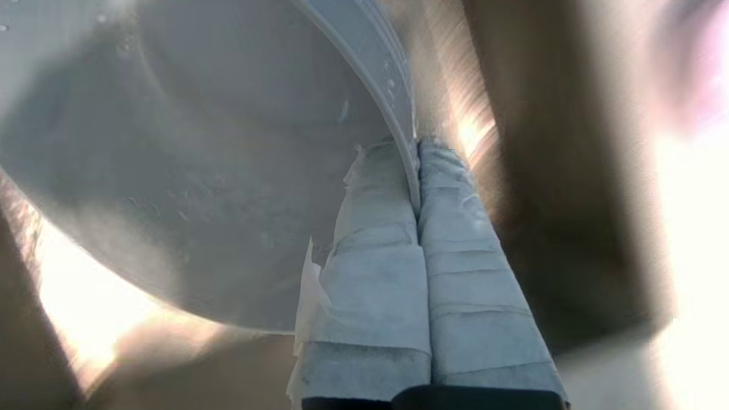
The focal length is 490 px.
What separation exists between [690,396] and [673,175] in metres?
0.165

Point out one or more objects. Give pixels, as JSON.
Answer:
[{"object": "pale dish", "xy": [161, 112]}]

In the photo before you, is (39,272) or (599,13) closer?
(599,13)

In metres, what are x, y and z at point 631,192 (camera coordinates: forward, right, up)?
(0.336, 0.184, 0.009)

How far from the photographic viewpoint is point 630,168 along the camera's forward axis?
0.333 m

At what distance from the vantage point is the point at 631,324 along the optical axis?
0.353 m

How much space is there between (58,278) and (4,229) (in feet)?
0.222

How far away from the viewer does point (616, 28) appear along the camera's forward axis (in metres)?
0.310

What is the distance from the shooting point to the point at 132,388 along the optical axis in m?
0.499

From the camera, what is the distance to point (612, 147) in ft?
1.082

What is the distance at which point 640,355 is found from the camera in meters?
0.350

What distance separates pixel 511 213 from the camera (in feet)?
1.591

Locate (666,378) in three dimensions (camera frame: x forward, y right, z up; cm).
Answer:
(35.7, 21.8, -12.5)

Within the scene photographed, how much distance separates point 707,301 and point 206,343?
438 mm

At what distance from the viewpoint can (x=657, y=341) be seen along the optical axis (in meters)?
0.352

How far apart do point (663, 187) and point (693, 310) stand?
9.3cm
